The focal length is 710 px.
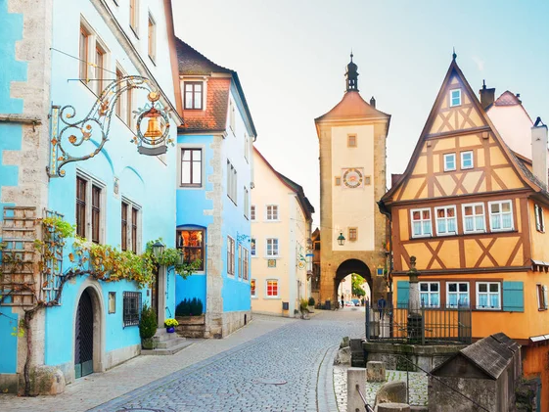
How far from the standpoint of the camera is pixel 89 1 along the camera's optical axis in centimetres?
1514

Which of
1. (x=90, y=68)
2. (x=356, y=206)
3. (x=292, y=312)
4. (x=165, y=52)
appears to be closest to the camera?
(x=90, y=68)

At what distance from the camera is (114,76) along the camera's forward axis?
1706cm

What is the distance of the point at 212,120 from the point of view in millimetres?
27081

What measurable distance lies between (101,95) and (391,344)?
1037cm

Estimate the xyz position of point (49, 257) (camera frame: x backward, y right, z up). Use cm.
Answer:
(-1247, -392, -90)

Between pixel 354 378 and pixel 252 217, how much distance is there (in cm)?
4005

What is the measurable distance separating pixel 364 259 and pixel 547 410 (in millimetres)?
31937

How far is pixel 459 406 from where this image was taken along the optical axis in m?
9.61

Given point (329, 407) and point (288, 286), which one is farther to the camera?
point (288, 286)

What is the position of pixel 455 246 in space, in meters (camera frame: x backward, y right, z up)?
(-26.40, 6.70, -1.49)

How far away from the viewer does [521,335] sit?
24.2 m

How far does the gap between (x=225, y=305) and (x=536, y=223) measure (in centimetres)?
1196

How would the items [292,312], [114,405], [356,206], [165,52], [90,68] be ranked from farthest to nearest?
[356,206]
[292,312]
[165,52]
[90,68]
[114,405]

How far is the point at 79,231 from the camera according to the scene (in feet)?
48.6

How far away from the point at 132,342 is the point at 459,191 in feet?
45.7

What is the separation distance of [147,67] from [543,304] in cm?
1644

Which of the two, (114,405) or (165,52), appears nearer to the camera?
(114,405)

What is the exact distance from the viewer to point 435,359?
18.7 meters

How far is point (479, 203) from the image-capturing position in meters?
26.1

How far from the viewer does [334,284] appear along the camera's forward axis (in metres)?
59.8

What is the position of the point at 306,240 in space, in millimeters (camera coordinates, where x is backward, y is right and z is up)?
(-64480, 2917, -3093)

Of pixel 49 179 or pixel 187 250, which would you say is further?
pixel 187 250
